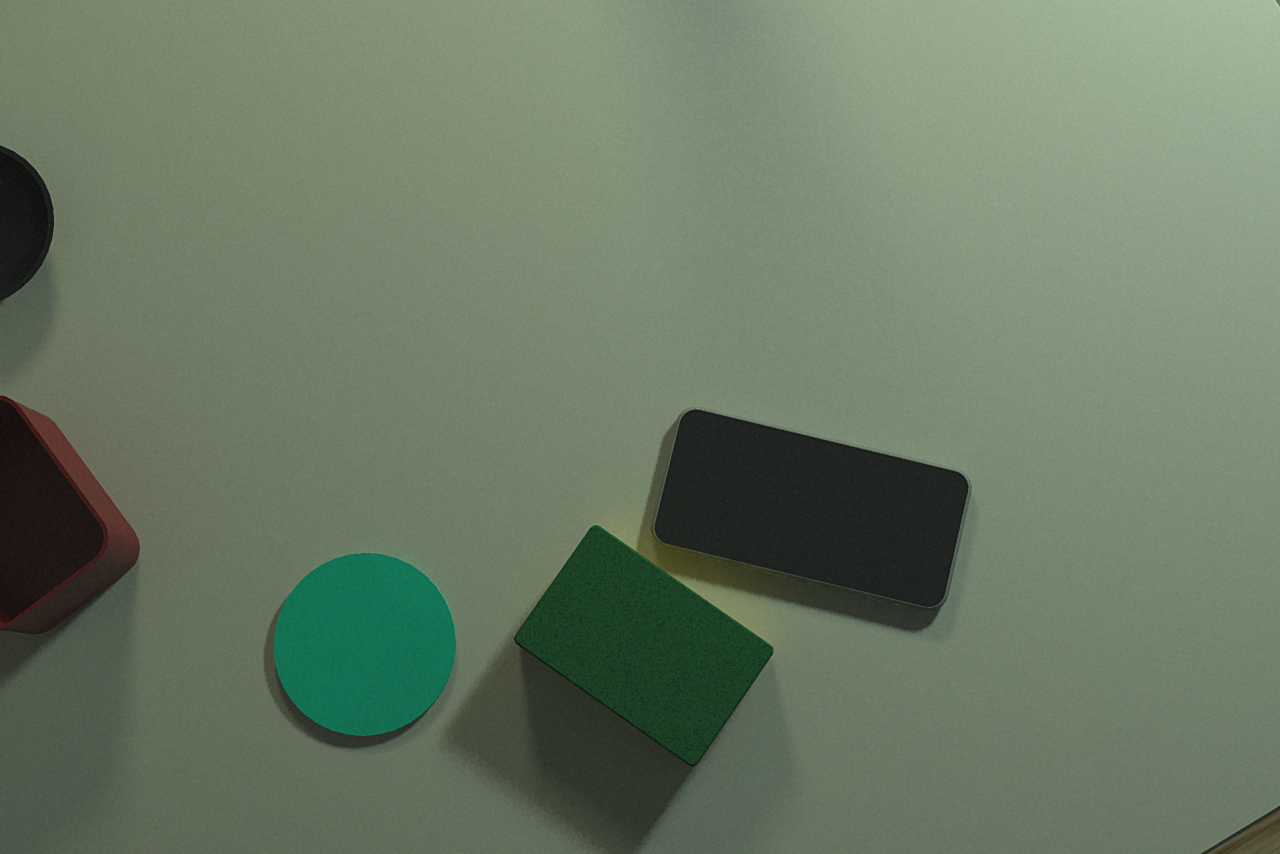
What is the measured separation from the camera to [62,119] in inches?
41.41

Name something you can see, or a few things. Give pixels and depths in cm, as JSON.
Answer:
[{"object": "coaster", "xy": [364, 644], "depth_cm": 100.8}]

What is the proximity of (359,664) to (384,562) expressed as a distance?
0.052 meters

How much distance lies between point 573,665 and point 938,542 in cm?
19.0

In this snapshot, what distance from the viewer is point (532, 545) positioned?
101.8cm

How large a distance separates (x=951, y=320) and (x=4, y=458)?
480 mm

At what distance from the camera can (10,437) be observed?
3.366ft

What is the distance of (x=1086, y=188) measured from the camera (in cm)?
103.9

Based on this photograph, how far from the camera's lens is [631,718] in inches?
38.35

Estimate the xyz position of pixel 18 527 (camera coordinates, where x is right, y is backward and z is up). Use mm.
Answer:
(-310, -1019, -50)

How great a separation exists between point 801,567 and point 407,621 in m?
0.196

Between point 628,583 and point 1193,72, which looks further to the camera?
point 1193,72

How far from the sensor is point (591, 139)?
1047 millimetres

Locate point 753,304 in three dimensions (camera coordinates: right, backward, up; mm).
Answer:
(57, -1033, 62)

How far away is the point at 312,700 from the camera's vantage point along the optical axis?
1.005 metres

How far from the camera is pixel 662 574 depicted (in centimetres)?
98.4
